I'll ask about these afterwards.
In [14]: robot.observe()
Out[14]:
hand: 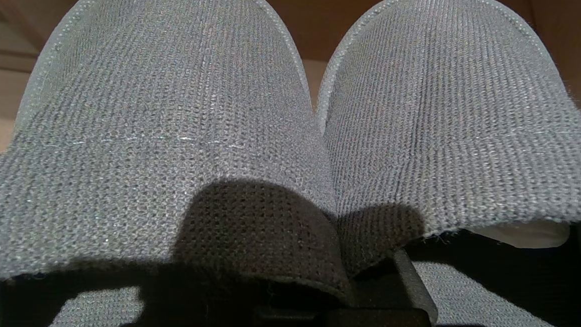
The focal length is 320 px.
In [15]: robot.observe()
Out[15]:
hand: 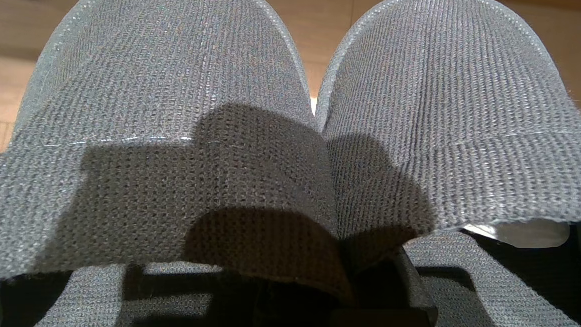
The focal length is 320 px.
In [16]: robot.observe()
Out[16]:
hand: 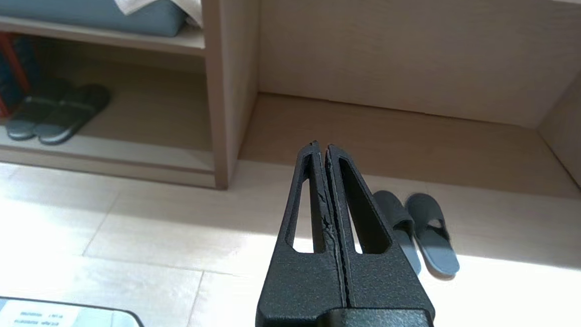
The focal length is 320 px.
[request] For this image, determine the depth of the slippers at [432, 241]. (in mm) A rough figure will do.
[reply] 849 mm.
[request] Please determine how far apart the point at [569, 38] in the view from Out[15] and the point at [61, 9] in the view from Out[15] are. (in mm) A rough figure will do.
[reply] 989 mm.
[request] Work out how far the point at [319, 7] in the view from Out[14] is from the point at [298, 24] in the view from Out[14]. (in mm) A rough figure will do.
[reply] 82 mm.
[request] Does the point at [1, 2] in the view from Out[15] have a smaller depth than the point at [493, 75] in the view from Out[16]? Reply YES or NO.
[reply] YES.
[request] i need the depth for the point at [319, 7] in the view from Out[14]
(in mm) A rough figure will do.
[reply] 847 mm.
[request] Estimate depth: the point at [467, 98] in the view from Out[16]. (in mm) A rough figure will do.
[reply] 1241 mm.
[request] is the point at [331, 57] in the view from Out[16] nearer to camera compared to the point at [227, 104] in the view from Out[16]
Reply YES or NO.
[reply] NO.
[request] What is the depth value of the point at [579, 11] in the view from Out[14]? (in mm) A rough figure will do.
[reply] 748 mm.
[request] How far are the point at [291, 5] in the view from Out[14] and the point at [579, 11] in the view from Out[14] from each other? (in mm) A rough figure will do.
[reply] 701 mm.
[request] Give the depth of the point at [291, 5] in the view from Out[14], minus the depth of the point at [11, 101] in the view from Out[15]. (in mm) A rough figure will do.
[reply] 250 mm.
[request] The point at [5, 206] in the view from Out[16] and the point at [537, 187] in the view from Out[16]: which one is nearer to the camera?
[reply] The point at [5, 206] in the view from Out[16].
